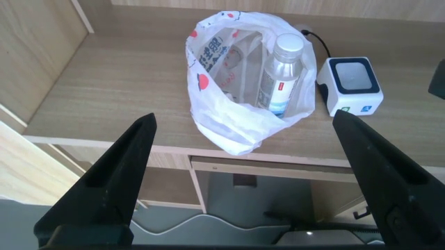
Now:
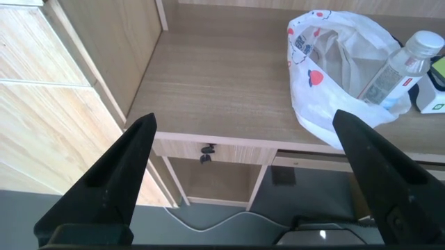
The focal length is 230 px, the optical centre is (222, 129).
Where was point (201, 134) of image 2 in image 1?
[101, 140]
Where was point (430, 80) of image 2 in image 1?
[335, 82]
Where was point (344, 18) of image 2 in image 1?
[256, 19]
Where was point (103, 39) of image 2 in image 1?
out of view
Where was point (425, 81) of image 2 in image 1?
[331, 83]
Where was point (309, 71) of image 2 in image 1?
[198, 74]
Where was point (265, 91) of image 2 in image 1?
[177, 94]
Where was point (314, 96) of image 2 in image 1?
[204, 101]
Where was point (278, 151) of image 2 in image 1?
[190, 156]
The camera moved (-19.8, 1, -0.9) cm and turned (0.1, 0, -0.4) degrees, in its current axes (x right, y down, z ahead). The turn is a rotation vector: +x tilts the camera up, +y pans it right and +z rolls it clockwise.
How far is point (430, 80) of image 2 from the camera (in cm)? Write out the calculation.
Match in image 1: (335, 82)
Lens distortion: small
Without the rotation = (335, 82) rotated by (-0.1, 0, 0.4) degrees = (335, 83)
Shift in x = 335 - 430 = -95 px
Pixels from centre = 335 - 222 = 113 px
Depth = (focal length * move right - pixels from centre * move ahead) / shift = (230 * (-19.8) - 113 * (-0.9)) / (-95) = (-4554 - (-101.7)) / (-95) = -4452.3 / (-95) = 46.9 cm
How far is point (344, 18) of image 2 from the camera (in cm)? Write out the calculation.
Match in image 1: (256, 19)
Lens distortion: small
Without the rotation = (256, 19) rotated by (-0.1, 0, 0.4) degrees = (257, 20)
Shift in x = 257 - 344 = -87 px
Pixels from centre = 257 - 222 = 35 px
Depth = (focal length * move right - pixels from centre * move ahead) / shift = (230 * (-19.8) - 35 * (-0.9)) / (-87) = (-4554 - (-31.5)) / (-87) = -4522.5 / (-87) = 52.0 cm
